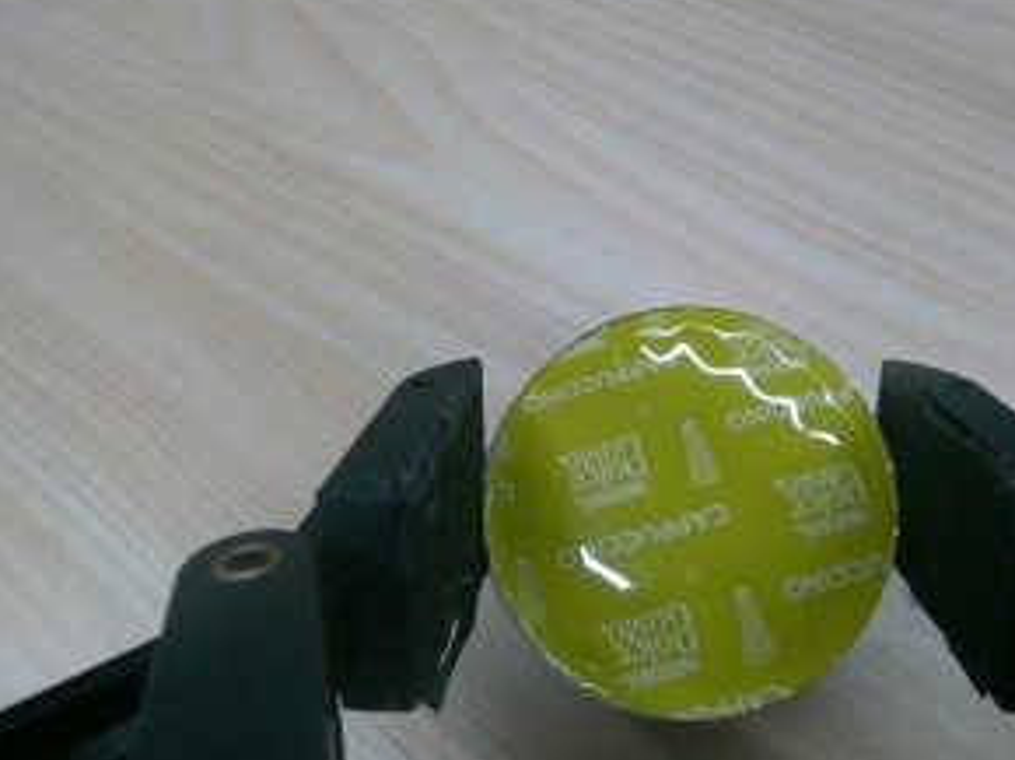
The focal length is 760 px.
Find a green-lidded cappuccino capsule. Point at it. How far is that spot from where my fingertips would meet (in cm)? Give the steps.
Where the fingertips would meet: pixel (674, 411), depth ≈ 11.2 cm
Green-lidded cappuccino capsule: pixel (694, 513), depth ≈ 8.0 cm
Ahead = object depth - fingertip depth = 8.0 - 11.2 = -3.2 cm
Right of the fingertips ≈ 0.0 cm
Down from the fingertips ≈ 0.9 cm
Distance = sqrt(ahead^2 + right^2 + down^2) = sqrt((-3.2)^2 + 0.0^2 + 0.9^2) = 3.3 cm
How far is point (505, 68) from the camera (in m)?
0.188
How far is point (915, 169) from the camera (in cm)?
17.1
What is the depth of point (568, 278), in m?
0.159
